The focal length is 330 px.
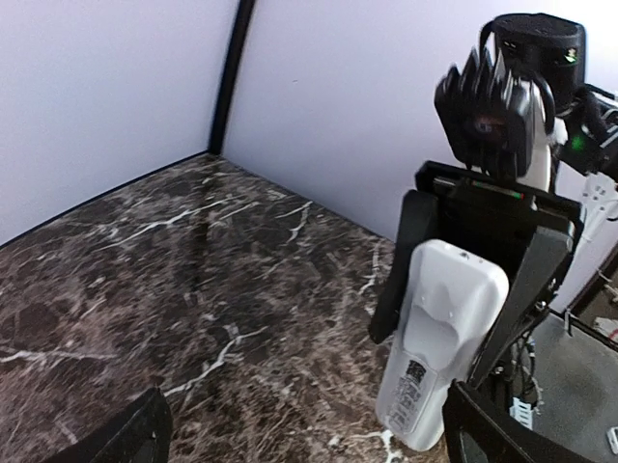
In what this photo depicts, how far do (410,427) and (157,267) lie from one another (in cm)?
40.4

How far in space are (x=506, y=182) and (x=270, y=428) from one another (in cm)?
31.7

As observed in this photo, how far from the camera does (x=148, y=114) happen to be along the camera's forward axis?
592 millimetres

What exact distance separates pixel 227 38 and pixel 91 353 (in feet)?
2.336

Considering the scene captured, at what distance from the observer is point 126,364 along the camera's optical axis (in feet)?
1.041

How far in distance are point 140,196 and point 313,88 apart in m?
0.432

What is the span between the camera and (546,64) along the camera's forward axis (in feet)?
0.430

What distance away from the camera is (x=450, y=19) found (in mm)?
500

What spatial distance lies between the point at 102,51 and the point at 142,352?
469mm

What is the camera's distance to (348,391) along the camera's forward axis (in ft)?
1.224

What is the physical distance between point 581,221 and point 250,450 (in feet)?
1.103

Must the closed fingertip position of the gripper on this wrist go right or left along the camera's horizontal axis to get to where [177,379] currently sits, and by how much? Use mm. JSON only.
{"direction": "left", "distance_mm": 139}

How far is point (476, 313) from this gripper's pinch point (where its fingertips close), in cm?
8.0

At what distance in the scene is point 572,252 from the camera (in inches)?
4.69

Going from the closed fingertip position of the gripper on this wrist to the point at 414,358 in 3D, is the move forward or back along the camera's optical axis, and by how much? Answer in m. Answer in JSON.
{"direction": "forward", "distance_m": 0.055}

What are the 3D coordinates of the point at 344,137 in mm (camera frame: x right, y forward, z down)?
(95, 706, -210)

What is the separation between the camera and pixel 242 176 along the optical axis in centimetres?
74.3

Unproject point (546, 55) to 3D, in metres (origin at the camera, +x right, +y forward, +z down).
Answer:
(0.134, 0.128, -0.097)

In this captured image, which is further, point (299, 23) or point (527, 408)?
point (299, 23)

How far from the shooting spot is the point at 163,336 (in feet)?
1.196

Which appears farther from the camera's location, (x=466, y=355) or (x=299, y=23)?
(x=299, y=23)

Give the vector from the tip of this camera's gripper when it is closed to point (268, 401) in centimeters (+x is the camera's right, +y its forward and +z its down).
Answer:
(-3.8, 24.5, 13.5)

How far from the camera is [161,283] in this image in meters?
0.429

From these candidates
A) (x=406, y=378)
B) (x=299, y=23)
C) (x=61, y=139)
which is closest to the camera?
(x=406, y=378)

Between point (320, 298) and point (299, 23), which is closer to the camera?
point (320, 298)

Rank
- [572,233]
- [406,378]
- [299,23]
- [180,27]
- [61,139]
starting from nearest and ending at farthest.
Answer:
[572,233] → [406,378] → [61,139] → [180,27] → [299,23]

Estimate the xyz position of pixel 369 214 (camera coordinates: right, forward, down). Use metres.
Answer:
(0.156, 0.746, -0.042)
